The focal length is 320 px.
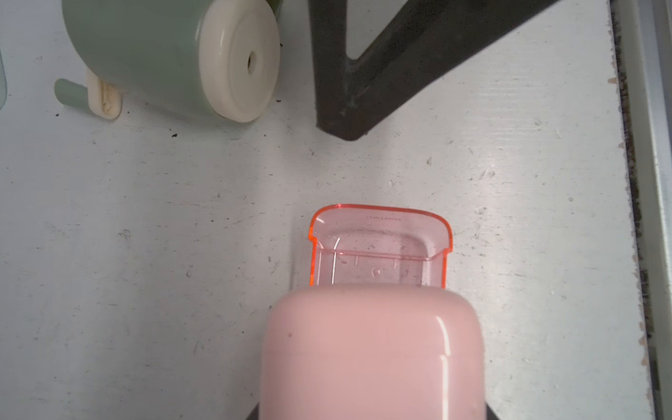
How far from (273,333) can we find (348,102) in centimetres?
7.3

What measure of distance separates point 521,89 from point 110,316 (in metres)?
0.233

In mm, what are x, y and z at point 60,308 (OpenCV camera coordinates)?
(-133, 45, 162)

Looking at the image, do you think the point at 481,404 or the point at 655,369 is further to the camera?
the point at 655,369

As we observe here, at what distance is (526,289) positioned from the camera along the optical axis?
0.471 ft

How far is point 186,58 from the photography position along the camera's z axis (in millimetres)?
129

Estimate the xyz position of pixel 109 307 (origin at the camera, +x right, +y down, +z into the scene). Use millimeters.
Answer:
(-109, 45, 160)

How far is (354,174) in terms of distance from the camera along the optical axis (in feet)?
0.533

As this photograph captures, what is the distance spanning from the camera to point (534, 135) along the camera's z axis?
15.9cm

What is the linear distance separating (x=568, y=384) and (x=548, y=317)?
2.8cm

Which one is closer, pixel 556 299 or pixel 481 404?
pixel 481 404

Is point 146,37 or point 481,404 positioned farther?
point 146,37

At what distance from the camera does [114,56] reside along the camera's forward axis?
136 mm

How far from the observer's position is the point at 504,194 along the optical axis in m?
0.154

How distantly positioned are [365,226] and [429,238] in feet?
0.101

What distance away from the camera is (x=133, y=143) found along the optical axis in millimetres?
178

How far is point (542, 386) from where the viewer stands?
5.27 inches

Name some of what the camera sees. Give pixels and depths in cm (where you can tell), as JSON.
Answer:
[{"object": "pink pencil sharpener", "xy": [373, 377], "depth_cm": 7.0}, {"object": "tabletop", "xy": [118, 262], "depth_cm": 16.4}, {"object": "clear pink tray", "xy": [380, 245]}]
